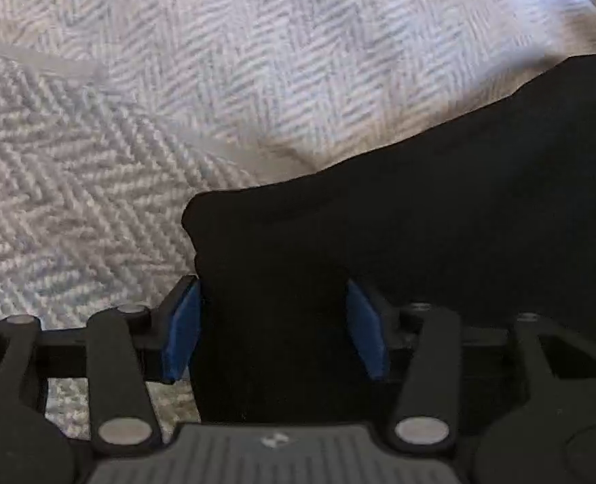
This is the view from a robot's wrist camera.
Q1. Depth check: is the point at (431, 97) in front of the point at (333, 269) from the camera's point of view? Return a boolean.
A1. False

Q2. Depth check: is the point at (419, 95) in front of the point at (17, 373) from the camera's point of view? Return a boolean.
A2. False

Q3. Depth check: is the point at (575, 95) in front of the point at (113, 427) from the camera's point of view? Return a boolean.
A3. False

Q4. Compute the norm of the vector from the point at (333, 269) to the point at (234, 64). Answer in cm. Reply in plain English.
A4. 7.7 centimetres

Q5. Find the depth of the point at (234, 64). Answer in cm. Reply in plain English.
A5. Somewhere near 16.5 centimetres.

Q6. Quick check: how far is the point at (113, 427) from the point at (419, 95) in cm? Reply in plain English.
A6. Estimated: 15.8 centimetres.

